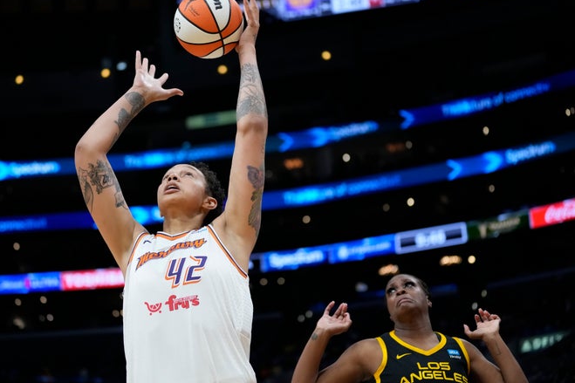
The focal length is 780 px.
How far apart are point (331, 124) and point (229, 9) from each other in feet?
67.8

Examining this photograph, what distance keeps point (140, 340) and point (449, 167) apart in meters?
20.9

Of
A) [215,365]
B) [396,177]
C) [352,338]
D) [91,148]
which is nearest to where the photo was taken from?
[215,365]

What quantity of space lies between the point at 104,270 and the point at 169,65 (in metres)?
6.84

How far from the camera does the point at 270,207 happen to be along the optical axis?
24986 millimetres

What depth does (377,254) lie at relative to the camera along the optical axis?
941 inches

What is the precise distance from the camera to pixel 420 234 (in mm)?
23409

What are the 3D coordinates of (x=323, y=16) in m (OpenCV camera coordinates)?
(1.02, -4.99, 22.20)

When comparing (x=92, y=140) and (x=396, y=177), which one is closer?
(x=92, y=140)

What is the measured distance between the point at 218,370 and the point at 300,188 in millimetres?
21874

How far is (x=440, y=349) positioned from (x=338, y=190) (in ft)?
64.4

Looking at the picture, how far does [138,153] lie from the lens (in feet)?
84.2

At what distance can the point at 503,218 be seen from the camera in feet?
74.5

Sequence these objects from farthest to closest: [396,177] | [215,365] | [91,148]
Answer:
[396,177]
[91,148]
[215,365]

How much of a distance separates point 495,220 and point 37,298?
15.3m

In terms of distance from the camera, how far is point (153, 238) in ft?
11.8

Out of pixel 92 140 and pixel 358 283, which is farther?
pixel 358 283

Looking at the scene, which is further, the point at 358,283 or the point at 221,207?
the point at 358,283

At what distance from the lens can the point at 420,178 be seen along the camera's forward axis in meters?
23.6

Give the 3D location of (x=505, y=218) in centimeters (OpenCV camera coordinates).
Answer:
(632, 78, 2266)

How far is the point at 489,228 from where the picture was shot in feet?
75.1

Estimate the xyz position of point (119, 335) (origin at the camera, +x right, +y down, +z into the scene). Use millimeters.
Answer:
(-5396, 4613, 25040)

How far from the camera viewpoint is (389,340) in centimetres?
494
